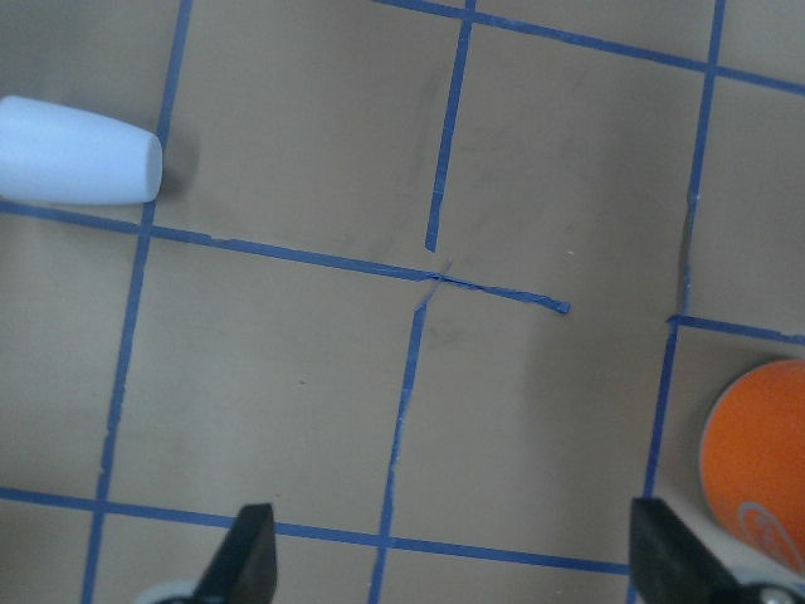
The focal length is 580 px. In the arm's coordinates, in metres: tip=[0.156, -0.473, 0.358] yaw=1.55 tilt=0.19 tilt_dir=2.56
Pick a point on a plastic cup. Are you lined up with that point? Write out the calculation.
Plastic cup: pixel (63, 154)
Going straight down, the gripper lands at: (381, 393)
Error right in the picture ≈ -0.235 m
Error up in the picture ≈ 0.188 m
Picture right, in the arm's axes = (cos(yaw), sin(yaw)) = (cos(1.55), sin(1.55)) = (0.021, 1.000)
Picture up, in the arm's axes = (-sin(yaw), cos(yaw)) = (-1.000, 0.021)
Move = error right × picture right + error up × picture up = -0.235 × (0.021, 1.000) + 0.188 × (-1.000, 0.021) = (-0.193, -0.231) m
Target = tip + move = (0.156, -0.473) + (-0.193, -0.231) = (-0.037, -0.704) m
Distance to move = √((-0.193)² + (-0.231)²) = 0.301 m
Lined up (within 0.02 m)? 0.301 ≥ 0.02, so no
